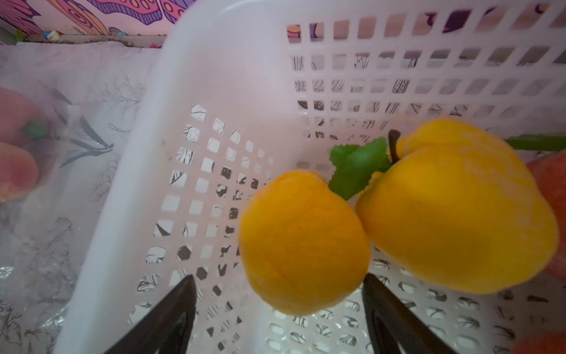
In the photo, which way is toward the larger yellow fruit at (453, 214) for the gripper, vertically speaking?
up

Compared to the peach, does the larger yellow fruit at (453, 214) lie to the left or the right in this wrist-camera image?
right

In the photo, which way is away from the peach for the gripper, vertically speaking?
down

